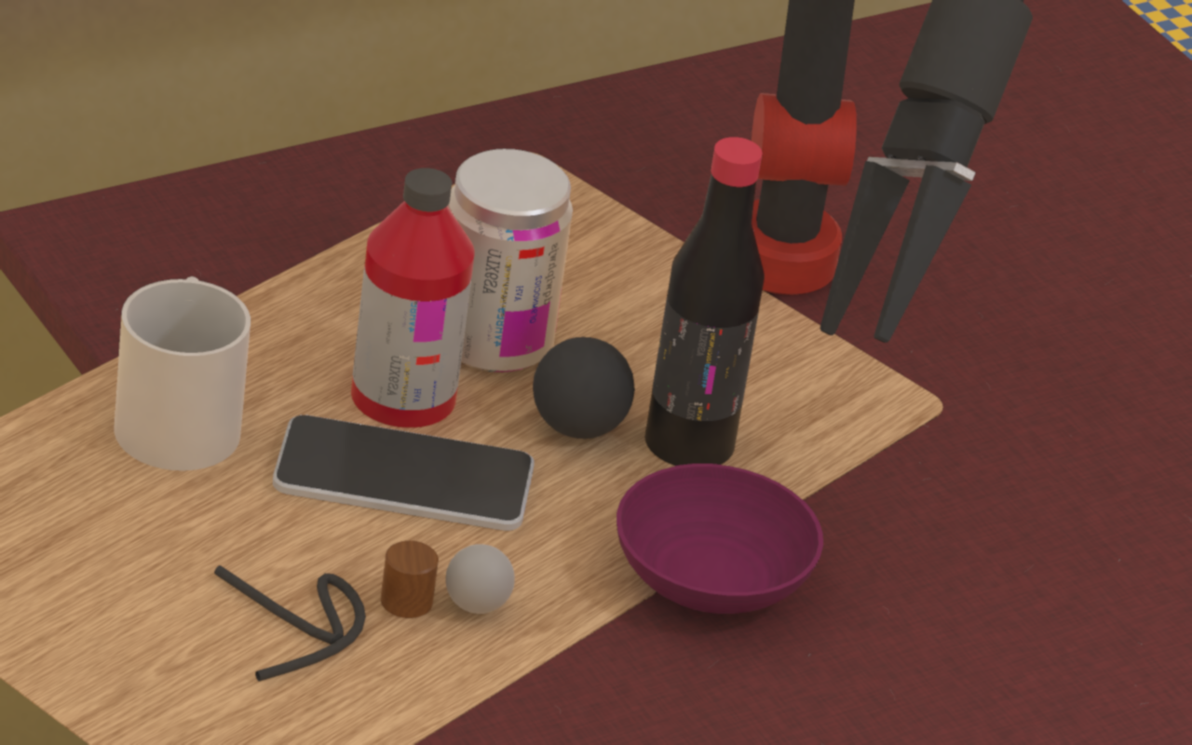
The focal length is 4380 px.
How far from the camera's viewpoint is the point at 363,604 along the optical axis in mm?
2698

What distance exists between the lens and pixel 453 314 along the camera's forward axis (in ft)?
9.226

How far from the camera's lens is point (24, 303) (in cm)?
325.1

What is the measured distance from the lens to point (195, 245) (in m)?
2.992

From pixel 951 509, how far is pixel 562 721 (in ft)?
1.154

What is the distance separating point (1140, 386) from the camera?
9.817 ft

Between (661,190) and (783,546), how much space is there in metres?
0.417

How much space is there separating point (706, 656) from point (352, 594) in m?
0.222

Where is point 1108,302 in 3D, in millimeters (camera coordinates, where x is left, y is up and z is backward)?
(-359, 49, -3068)

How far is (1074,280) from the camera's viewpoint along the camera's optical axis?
10.120ft

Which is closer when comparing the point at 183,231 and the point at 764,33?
the point at 183,231

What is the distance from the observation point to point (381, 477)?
9.175 feet

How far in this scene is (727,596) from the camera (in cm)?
269.3

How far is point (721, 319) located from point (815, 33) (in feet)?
0.843

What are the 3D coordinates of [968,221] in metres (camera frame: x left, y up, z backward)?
(-0.266, 0.108, -3.129)

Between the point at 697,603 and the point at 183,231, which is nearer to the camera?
the point at 697,603

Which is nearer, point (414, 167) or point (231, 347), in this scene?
point (231, 347)
